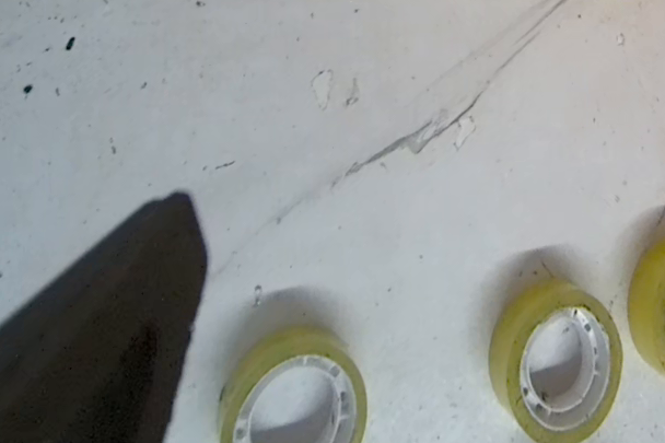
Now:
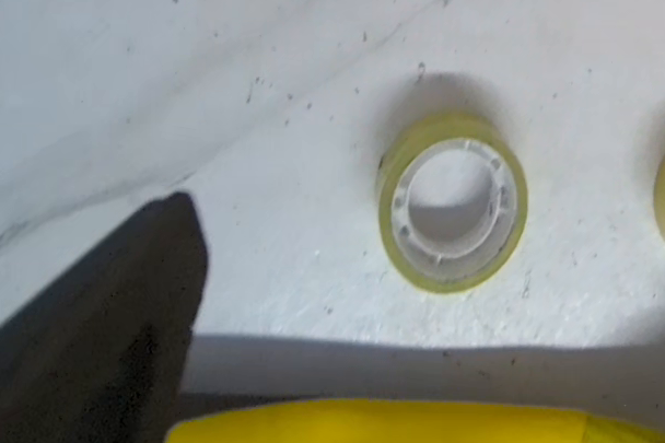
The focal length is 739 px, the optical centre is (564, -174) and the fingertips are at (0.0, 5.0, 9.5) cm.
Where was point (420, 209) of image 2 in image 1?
[263, 434]
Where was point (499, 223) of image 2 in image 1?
[341, 430]
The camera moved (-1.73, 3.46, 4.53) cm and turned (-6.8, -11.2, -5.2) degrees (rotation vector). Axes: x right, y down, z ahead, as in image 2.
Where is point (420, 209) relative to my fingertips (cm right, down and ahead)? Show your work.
Match in image 1: (263, 434)
Lens distortion: small, but non-square pixels can throw off triangulation
Estimated depth ≈ 22.1 cm
Right of the camera ≈ -4.3 cm
Down from the camera ≈ 10.7 cm
From the fingertips = (right, down, depth) - fingertips = (-4.3, 10.7, 22.1) - (0.0, 5.0, 9.5) = (-4.3, 5.7, 12.6) cm
Would closing now pinch that exact spot? no
